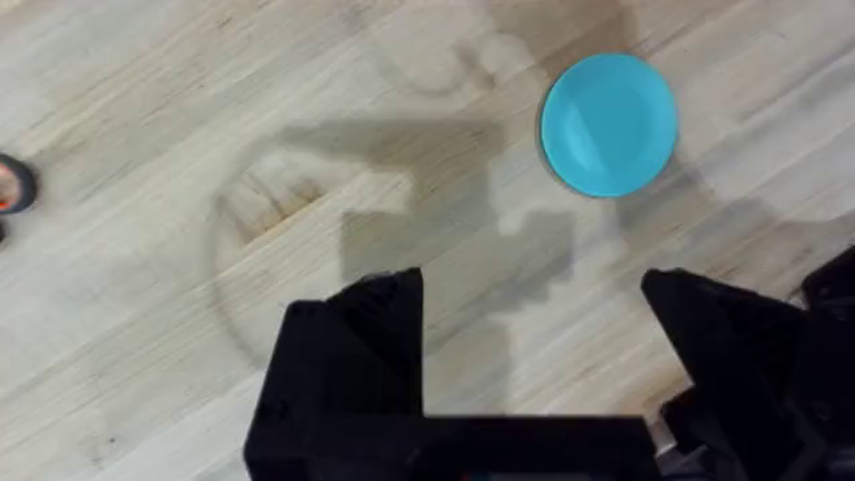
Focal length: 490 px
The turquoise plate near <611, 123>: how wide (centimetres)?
11.7
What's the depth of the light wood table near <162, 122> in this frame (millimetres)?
367
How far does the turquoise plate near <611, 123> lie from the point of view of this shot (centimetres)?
39.8
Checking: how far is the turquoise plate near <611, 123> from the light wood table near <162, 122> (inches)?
13.9
